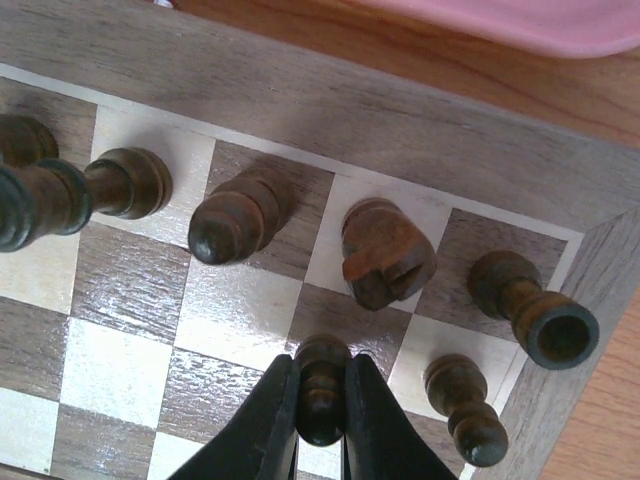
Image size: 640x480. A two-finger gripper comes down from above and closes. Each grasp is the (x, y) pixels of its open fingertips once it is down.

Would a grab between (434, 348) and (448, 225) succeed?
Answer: No

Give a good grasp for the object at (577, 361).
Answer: [[454, 341], [565, 231]]

